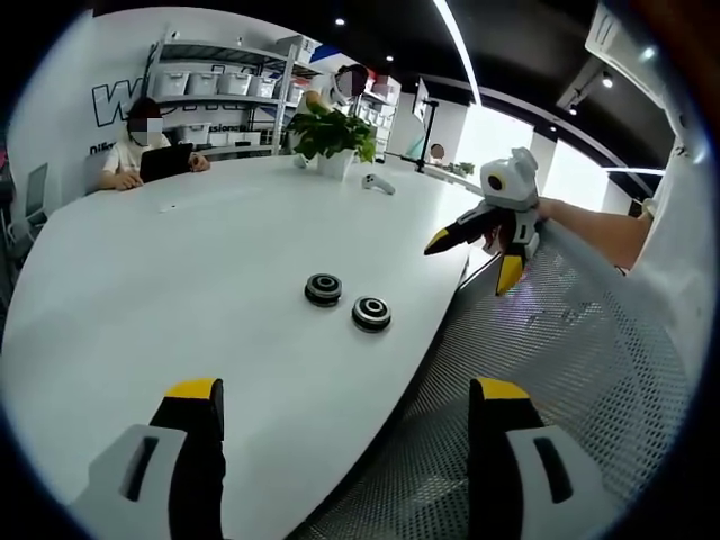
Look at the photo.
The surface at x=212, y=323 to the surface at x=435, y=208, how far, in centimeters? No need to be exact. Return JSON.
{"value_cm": 80}
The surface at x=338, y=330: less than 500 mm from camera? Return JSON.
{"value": true}
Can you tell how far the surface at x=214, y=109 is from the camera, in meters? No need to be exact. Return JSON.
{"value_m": 1.87}
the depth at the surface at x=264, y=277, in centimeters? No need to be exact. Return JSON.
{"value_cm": 29}
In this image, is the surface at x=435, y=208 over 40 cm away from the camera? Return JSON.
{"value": true}
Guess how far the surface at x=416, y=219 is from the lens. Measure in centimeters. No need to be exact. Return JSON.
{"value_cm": 63}
